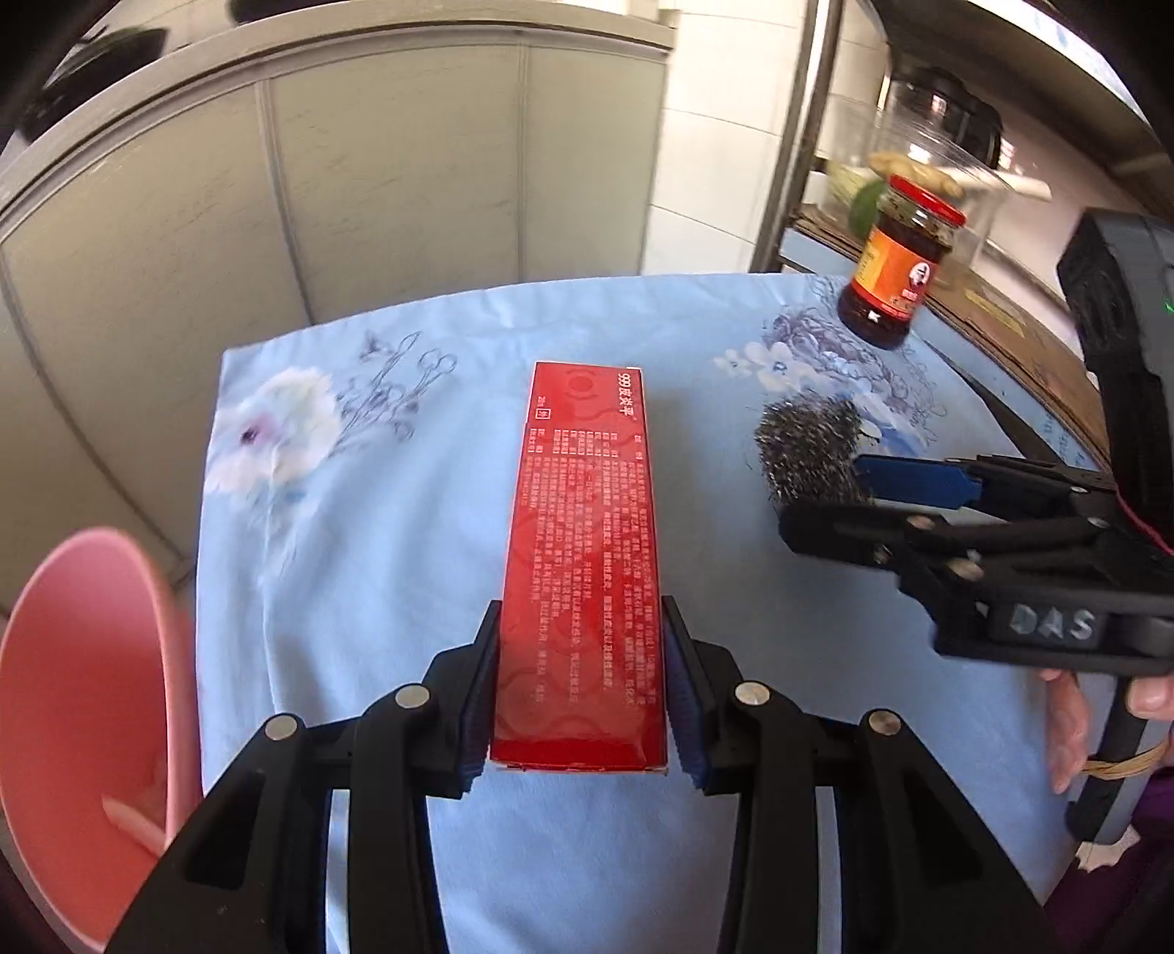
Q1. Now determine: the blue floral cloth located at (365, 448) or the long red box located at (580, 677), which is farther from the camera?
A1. The blue floral cloth.

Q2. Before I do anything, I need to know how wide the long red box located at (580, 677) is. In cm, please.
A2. Approx. 3.9 cm.

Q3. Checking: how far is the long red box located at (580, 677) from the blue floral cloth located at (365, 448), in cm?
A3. Approx. 14.4 cm.

